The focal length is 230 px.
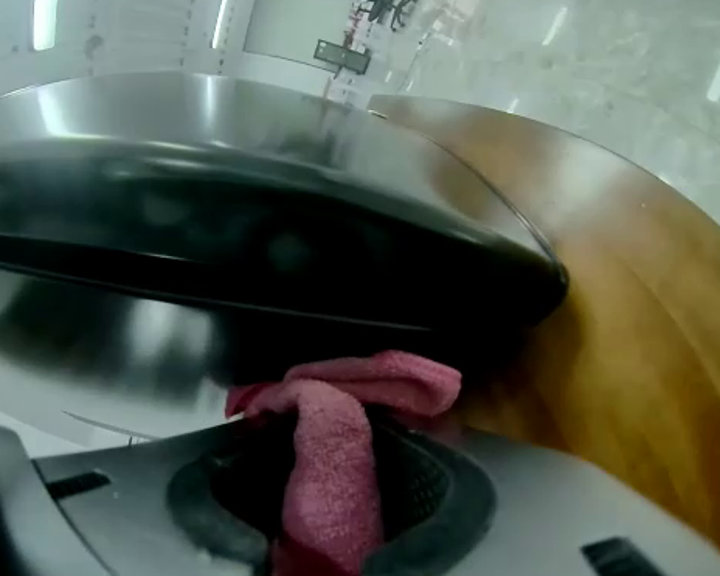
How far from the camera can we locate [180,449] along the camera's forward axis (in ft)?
0.174

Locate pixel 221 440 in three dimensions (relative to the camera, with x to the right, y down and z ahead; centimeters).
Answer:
(-4.5, 5.1, 6.1)

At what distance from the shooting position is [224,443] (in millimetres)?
59

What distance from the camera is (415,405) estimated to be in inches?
4.00

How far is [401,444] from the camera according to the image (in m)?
0.076

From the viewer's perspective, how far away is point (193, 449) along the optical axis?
54 mm

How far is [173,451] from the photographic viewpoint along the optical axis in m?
0.052

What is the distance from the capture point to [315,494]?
0.196ft

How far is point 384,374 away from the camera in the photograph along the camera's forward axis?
0.339 feet

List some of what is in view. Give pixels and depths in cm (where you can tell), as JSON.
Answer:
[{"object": "pink cloth", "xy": [371, 381], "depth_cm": 10.5}, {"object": "table", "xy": [660, 354]}]

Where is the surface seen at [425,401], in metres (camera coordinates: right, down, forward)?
(0.032, 0.052, 0.102)
